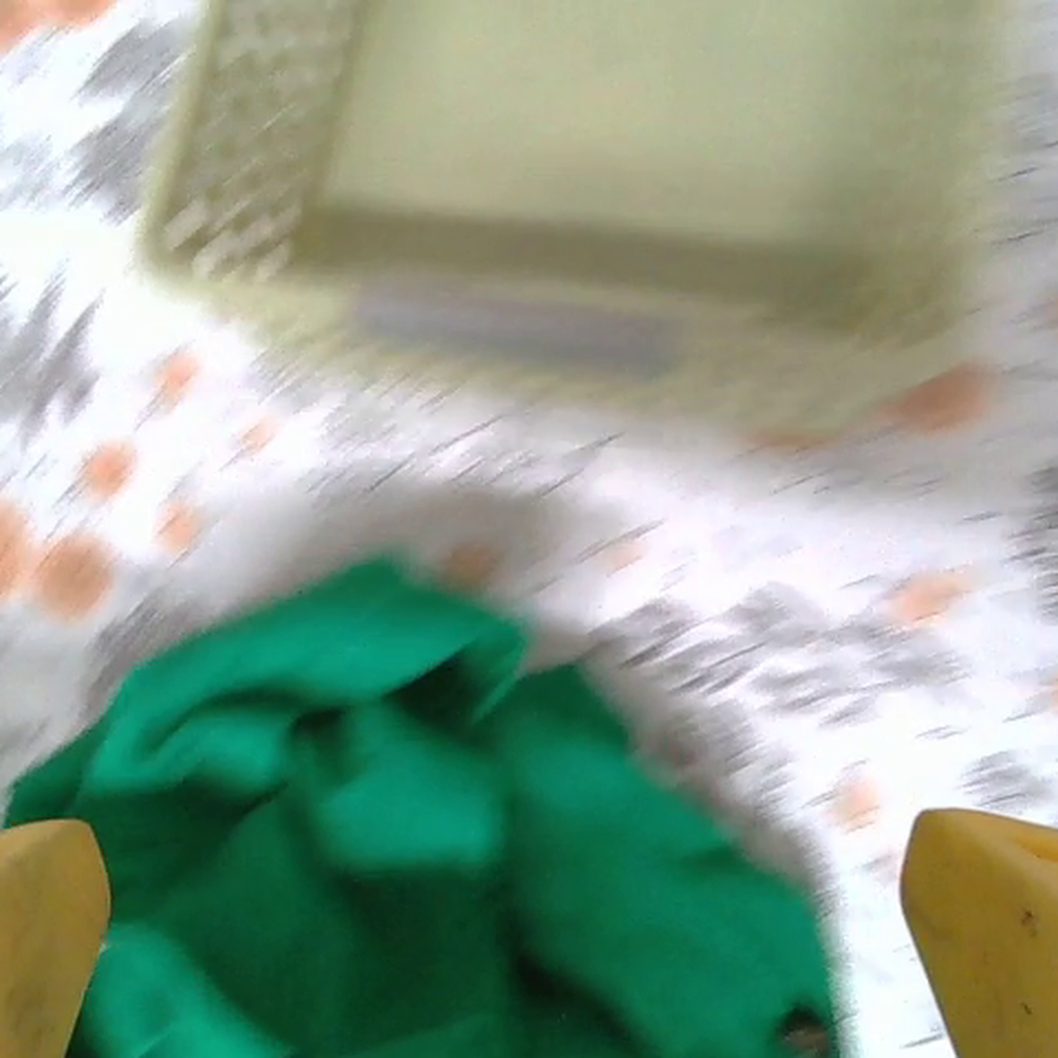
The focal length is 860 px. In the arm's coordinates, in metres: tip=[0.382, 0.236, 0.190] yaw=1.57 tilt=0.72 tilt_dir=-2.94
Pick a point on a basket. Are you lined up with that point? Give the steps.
Basket: pixel (510, 331)
Where the gripper would land, going straight down: (588, 799)
Error right in the picture ≈ -0.022 m
Error up in the picture ≈ 0.152 m
Picture right, in the arm's axes = (cos(yaw), sin(yaw)) = (cos(1.57), sin(1.57)) = (0.001, 1.000)
Picture up, in the arm's axes = (-sin(yaw), cos(yaw)) = (-1.000, 0.001)
Move = error right × picture right + error up × picture up = -0.022 × (0.001, 1.000) + 0.152 × (-1.000, 0.001) = (-0.152, -0.022) m
Goal = tip + move = (0.382, 0.236) + (-0.152, -0.022) = (0.230, 0.214) m
Length of the move = √((-0.152)² + (-0.022)²) = 0.154 m
Lined up (within 0.02 m)? 0.154 ≥ 0.02, so no
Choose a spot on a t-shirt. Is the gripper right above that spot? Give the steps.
T-shirt: pixel (422, 860)
Where the gripper would land, going straight down: (588, 799)
Error right in the picture ≈ -0.036 m
Error up in the picture ≈ -0.011 m
Picture right, in the arm's axes = (cos(yaw), sin(yaw)) = (cos(1.57), sin(1.57)) = (0.001, 1.000)
Picture up, in the arm's axes = (-sin(yaw), cos(yaw)) = (-1.000, 0.001)
Move = error right × picture right + error up × picture up = -0.036 × (0.001, 1.000) + (-0.011) × (-1.000, 0.001) = (0.011, -0.036) m
Goal = tip + move = (0.382, 0.236) + (0.011, -0.036) = (0.393, 0.200) m
Length of the move = √(0.011² + (-0.036)²) = 0.038 m
Lined up (within 0.02 m)? 0.038 ≥ 0.02, so no
